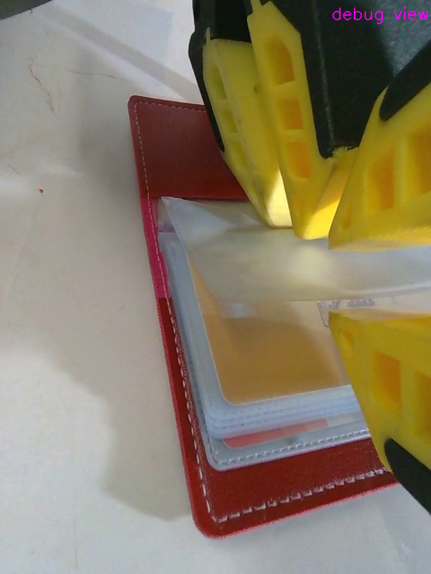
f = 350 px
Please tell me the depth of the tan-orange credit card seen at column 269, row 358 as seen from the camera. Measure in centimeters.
8.8

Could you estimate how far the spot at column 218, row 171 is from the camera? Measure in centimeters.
14.1

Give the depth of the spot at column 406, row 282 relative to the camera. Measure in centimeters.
12.0

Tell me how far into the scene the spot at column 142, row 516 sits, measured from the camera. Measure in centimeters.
7.2

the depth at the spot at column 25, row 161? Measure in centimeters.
12.2

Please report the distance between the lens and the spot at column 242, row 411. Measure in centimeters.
8.0

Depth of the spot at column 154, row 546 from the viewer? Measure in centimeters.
7.0

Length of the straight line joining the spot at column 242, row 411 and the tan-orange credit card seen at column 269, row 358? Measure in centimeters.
1.5

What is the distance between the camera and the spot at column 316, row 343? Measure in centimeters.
9.4

